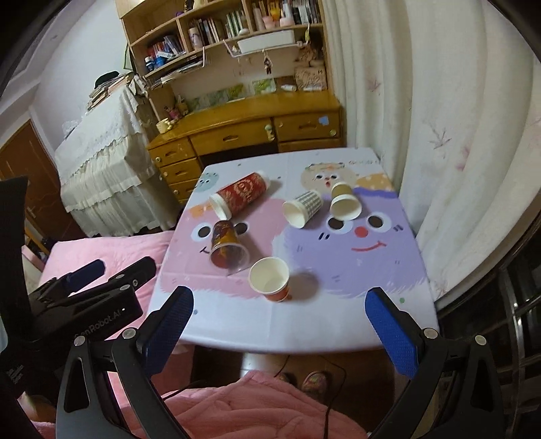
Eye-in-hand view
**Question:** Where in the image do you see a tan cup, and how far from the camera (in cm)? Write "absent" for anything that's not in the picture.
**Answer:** [344, 203], 50.4 centimetres

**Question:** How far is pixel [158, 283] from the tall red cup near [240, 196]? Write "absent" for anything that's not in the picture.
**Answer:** 34.7 centimetres

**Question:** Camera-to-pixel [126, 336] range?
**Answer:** 6.3 centimetres

